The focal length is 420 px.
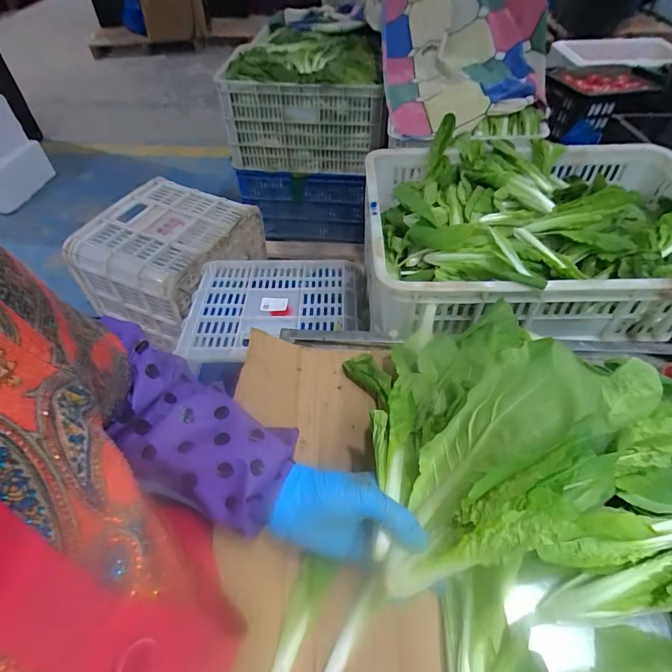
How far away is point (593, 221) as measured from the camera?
62.5 cm

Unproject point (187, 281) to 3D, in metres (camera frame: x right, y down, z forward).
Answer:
(-0.358, -0.132, 1.001)

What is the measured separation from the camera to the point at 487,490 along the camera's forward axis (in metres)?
0.287

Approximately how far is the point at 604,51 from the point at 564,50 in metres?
0.160

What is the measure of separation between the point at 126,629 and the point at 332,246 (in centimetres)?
170.9

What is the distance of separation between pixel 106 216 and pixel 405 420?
1056 mm

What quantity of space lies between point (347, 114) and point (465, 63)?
1.231 feet

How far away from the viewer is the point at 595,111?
1433mm

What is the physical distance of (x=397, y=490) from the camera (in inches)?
13.66

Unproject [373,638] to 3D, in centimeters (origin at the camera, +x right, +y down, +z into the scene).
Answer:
(3.3, 26.7, 36.8)

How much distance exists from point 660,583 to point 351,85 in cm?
135.2

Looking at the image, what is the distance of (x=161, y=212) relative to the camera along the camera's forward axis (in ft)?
3.713

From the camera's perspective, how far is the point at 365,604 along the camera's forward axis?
379 millimetres

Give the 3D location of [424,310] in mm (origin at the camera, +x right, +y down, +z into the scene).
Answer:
(136, -38, 637)

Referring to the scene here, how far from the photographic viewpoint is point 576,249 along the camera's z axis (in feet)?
2.189

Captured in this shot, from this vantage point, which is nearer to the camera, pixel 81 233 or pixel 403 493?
pixel 403 493

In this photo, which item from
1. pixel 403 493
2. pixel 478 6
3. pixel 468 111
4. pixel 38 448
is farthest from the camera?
pixel 478 6

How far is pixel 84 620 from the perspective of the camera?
157mm

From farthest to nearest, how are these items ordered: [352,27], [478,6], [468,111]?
[352,27] > [478,6] > [468,111]

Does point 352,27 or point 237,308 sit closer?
point 237,308

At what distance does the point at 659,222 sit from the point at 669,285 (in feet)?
0.690

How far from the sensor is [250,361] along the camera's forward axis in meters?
0.527

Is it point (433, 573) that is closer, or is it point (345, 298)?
point (433, 573)
